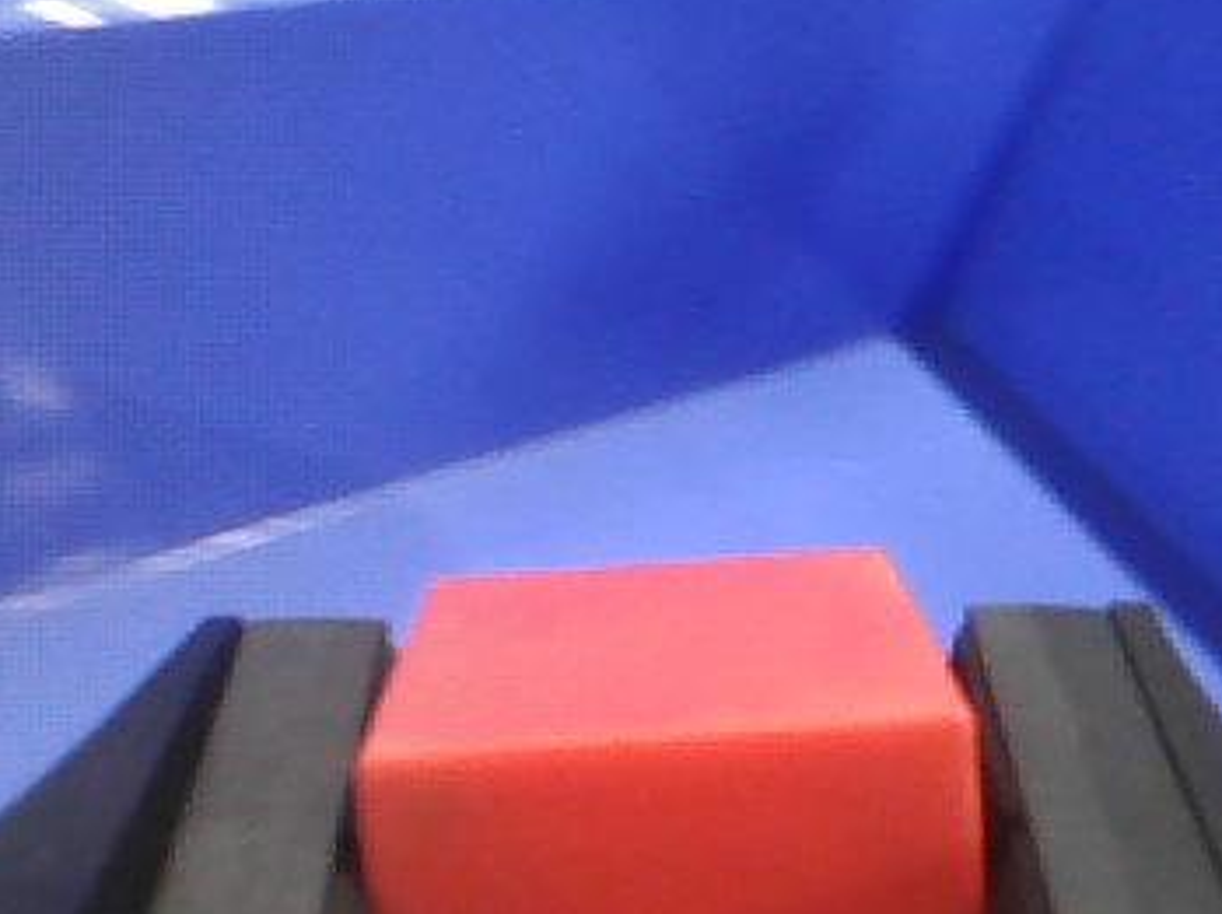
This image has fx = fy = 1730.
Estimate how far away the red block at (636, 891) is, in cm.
9.1
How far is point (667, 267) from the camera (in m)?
0.499
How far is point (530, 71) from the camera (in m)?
0.419
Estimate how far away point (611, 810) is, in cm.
9.1
